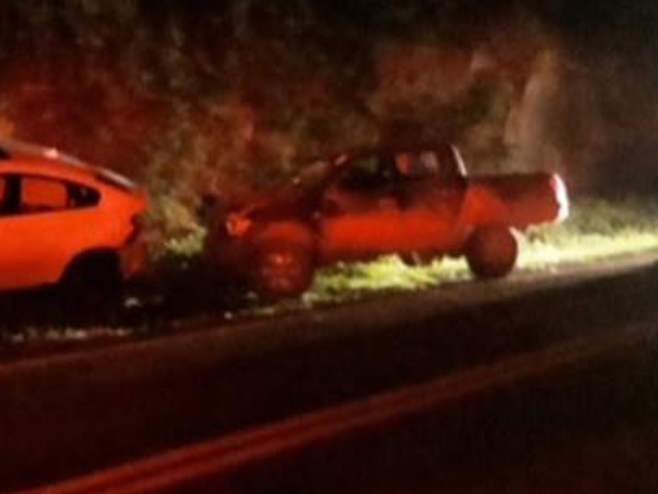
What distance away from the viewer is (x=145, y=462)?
1038 cm

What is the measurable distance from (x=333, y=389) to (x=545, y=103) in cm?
2085

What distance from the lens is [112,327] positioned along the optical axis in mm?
16808

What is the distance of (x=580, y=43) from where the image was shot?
33387 millimetres

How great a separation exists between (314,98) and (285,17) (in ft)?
4.32

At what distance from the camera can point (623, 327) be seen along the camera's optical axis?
1633 centimetres

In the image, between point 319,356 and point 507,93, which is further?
point 507,93

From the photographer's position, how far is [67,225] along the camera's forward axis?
17799 mm

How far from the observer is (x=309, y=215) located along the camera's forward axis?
1983 cm

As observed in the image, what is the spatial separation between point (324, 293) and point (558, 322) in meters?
4.18

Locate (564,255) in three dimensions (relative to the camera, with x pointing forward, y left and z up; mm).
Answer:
(25776, -3270, -124)

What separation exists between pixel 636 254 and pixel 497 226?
537 centimetres

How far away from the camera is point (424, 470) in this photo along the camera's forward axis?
34.0 ft

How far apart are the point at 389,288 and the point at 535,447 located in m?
9.69

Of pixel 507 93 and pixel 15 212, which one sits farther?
pixel 507 93

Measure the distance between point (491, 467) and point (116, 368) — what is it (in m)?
4.38

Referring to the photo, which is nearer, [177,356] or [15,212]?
[177,356]

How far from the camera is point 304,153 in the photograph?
26.8 meters

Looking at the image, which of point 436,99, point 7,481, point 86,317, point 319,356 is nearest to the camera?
point 7,481

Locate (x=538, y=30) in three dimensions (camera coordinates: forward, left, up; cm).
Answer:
(3188, -360, 372)

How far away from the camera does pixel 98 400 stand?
40.9ft

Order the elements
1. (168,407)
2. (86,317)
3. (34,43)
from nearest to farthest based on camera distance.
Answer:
(168,407) < (86,317) < (34,43)

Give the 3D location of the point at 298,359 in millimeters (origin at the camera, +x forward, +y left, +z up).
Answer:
(14539, 241, -883)
